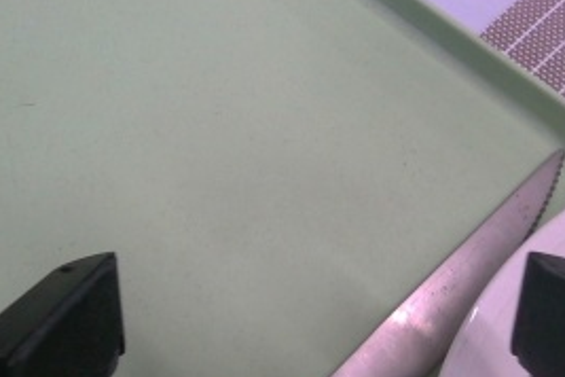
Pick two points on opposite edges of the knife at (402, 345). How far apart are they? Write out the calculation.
Actual size ≈ 2.1 cm
Endpoints: (380, 324), (428, 371)
Size in the image = sqrt((428 - 380)^2 + (371 - 324)^2) = 67 px
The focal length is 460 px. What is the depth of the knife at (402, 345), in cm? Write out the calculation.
Depth = focal length * actual size / size in the image = 460 * 2.1 / 67 = 14.4 cm
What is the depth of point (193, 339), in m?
0.161
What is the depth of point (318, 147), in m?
0.177
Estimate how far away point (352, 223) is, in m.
0.167
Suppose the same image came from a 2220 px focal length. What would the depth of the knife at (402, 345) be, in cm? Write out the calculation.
Depth = focal length * actual size / size in the image = 2220 * 2.1 / 67 = 69.6 cm
